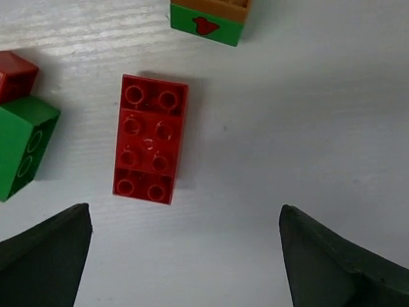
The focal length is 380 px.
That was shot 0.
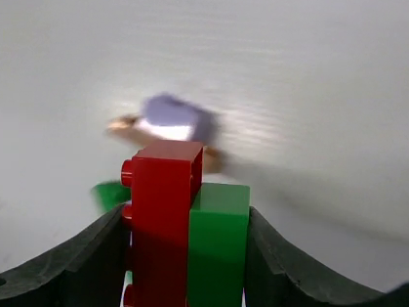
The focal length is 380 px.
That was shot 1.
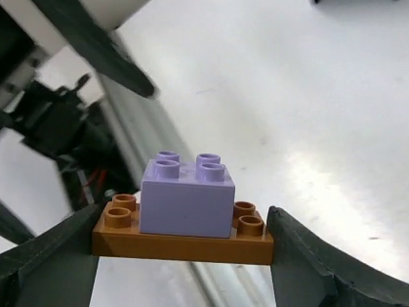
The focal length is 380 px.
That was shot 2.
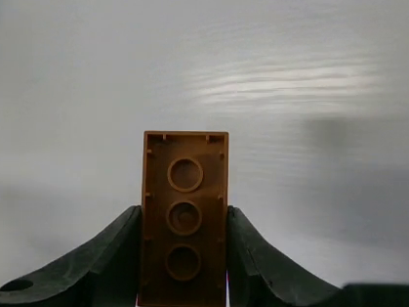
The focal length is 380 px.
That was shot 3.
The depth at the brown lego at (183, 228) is 14.0 centimetres.
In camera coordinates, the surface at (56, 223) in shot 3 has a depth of 33.6 centimetres.
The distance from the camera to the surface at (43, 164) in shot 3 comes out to 32.9 centimetres.
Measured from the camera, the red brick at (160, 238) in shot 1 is 12.6 centimetres away.
